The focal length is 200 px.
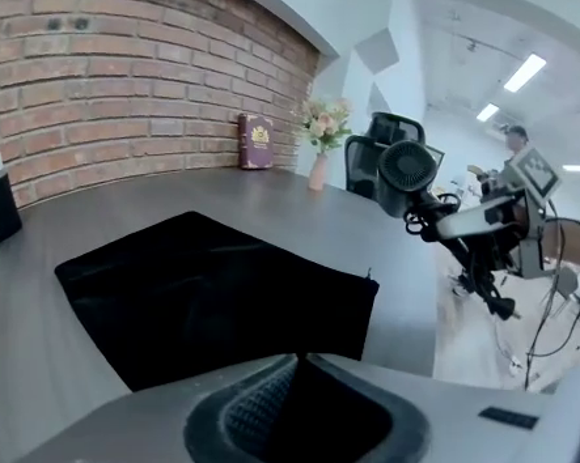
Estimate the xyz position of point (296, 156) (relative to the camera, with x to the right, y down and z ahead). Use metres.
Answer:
(0.038, -0.460, 1.180)

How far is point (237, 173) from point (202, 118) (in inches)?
9.44

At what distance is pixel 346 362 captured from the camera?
88 mm

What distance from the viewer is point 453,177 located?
12.178 ft

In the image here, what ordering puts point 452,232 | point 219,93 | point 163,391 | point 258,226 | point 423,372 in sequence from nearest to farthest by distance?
1. point 163,391
2. point 423,372
3. point 452,232
4. point 258,226
5. point 219,93

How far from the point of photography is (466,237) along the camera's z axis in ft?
0.582

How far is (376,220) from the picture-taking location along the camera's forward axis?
0.542 m

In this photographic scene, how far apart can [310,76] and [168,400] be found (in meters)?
1.332

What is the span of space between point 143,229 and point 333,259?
30.7 centimetres

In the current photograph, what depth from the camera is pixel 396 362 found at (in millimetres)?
156

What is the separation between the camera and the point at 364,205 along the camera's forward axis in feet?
2.151

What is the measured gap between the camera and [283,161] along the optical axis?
109.8 cm

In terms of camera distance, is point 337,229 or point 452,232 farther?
point 337,229

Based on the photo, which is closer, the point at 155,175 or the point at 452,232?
the point at 452,232

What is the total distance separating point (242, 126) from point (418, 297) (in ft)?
2.695

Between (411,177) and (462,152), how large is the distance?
5.285m

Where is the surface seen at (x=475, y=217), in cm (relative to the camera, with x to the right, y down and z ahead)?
(20.5, -2.1, 17.0)

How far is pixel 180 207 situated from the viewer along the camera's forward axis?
38.7 centimetres

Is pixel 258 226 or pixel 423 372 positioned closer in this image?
pixel 423 372

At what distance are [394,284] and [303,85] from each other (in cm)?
112.2

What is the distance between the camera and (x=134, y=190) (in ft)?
1.443

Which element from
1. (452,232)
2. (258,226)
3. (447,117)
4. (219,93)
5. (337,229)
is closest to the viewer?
(452,232)

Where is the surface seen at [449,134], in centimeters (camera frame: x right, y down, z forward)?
(359.5, -233.8, 358.5)
